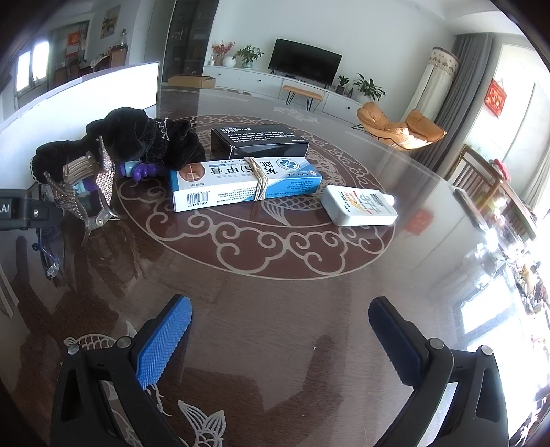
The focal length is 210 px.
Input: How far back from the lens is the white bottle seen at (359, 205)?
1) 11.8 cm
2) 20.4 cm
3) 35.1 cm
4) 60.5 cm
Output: 2)
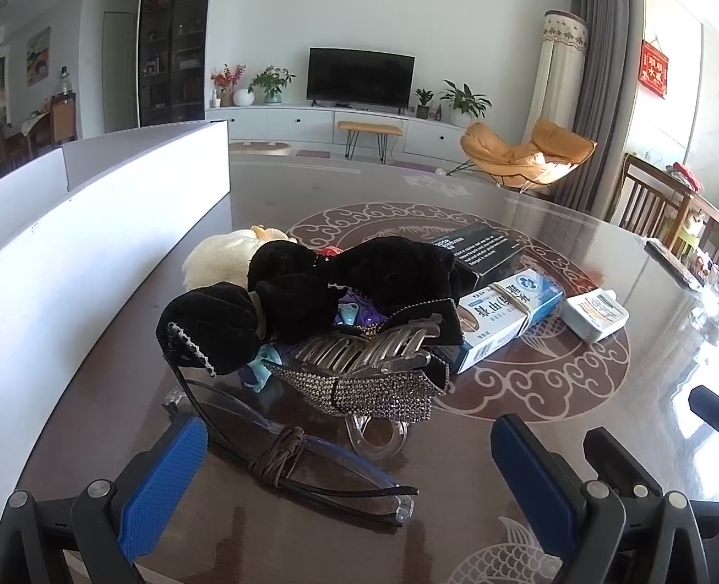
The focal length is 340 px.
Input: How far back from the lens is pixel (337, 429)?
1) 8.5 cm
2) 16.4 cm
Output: 2)
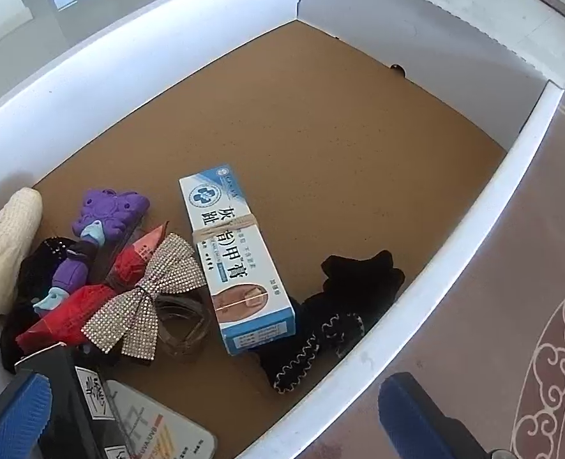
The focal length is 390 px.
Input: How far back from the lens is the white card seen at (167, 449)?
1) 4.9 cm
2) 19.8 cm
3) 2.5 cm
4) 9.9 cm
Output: 2)
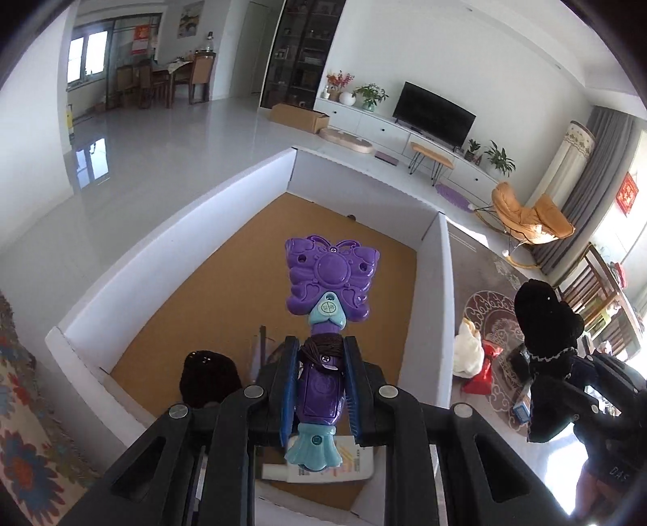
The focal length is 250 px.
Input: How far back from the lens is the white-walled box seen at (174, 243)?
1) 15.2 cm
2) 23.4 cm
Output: 2)
